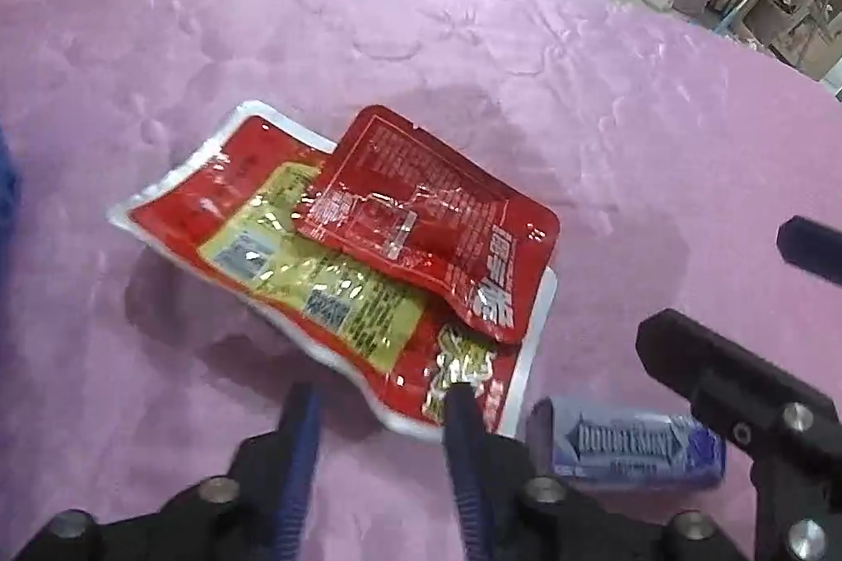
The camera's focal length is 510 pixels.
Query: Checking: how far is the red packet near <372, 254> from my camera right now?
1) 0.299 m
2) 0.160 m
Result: 2
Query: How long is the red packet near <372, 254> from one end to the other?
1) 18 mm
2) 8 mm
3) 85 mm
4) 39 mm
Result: 3
